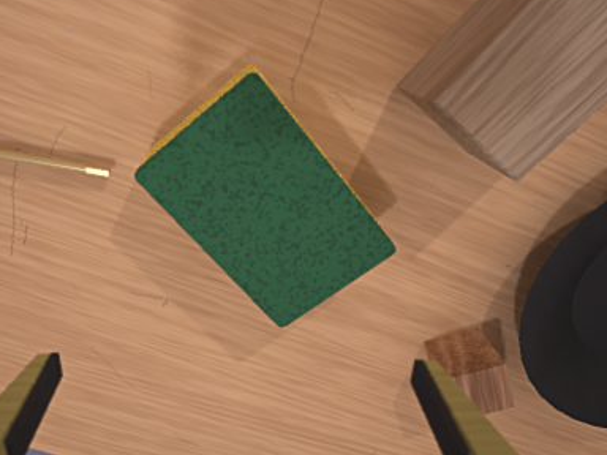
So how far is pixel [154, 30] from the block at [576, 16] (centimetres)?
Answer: about 14.9 centimeters
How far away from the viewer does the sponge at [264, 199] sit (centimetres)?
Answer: about 18.5 centimeters
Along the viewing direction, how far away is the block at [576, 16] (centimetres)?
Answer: about 16.5 centimeters
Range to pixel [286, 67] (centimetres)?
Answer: about 19.7 centimeters
